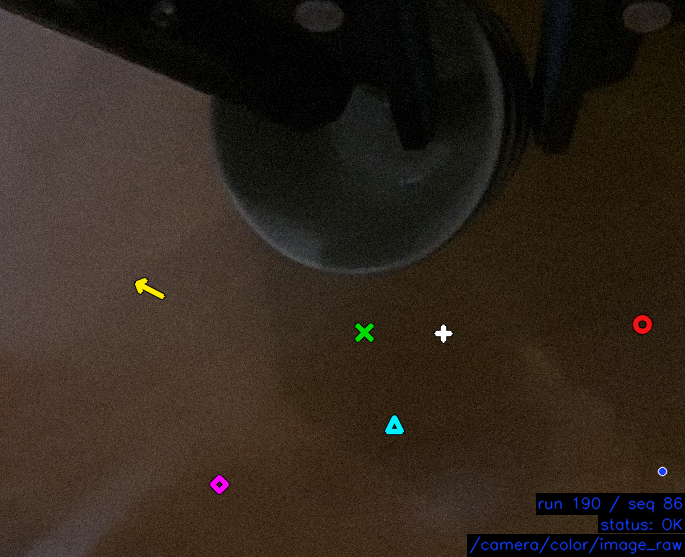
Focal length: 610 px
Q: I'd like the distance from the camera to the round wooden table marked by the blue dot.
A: 7.9 inches.
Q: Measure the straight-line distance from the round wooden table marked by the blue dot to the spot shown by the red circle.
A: 2.6 inches.
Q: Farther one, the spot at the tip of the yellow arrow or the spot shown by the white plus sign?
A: The spot at the tip of the yellow arrow.
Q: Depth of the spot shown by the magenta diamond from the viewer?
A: 13.3 inches.
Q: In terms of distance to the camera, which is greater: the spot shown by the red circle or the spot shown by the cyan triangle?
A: The spot shown by the cyan triangle.
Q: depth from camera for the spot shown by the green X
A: 9.4 inches.
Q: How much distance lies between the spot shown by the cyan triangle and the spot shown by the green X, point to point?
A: 1.7 inches.
